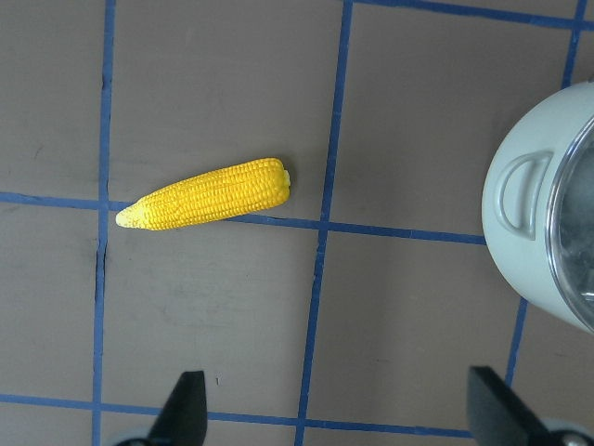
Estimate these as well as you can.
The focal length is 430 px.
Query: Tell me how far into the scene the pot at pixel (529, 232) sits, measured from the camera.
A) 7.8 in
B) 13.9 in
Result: B
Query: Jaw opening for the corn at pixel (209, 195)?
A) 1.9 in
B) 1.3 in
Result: A
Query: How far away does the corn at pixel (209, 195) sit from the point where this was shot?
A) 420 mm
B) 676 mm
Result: A
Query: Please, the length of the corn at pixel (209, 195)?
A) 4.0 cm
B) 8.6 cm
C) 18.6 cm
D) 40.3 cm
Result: C
